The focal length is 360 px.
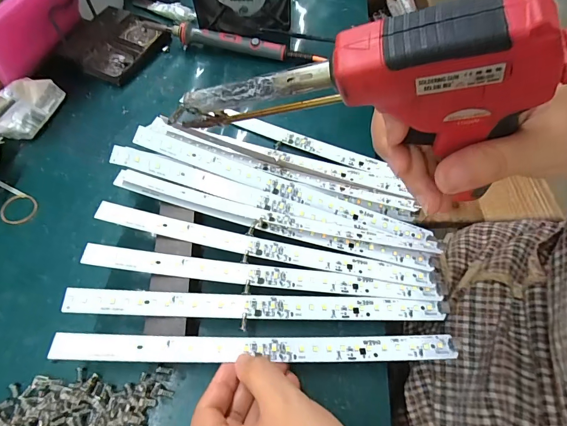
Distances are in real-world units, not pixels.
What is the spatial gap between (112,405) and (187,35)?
1.336ft

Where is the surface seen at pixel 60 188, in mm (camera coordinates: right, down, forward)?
(-227, -25, 361)

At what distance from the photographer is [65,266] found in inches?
12.34

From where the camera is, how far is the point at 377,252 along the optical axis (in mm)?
309

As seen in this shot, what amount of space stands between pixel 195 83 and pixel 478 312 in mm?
381

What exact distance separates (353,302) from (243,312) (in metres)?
0.09

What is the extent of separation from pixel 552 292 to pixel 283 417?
0.19m

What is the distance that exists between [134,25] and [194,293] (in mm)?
391

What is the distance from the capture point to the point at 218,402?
0.778ft

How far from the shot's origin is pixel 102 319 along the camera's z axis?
26.3 centimetres

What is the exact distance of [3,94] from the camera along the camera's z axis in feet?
1.26

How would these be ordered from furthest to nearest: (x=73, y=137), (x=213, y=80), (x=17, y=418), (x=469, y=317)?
1. (x=213, y=80)
2. (x=73, y=137)
3. (x=469, y=317)
4. (x=17, y=418)

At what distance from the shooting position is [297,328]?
0.28 metres

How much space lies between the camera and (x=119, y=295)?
0.893 feet

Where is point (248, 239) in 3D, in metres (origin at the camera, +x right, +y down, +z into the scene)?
(-0.031, 0.022, 0.311)

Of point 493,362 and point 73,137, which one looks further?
point 73,137

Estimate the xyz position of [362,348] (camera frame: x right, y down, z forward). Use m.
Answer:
(0.057, 0.098, 0.271)

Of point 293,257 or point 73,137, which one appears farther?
point 73,137

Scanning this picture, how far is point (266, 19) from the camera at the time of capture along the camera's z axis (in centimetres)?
46.4

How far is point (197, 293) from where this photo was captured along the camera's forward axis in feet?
0.93

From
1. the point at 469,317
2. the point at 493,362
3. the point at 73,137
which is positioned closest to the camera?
the point at 493,362

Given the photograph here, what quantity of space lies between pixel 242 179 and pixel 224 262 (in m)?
0.08

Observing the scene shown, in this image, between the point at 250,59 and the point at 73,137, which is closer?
the point at 73,137
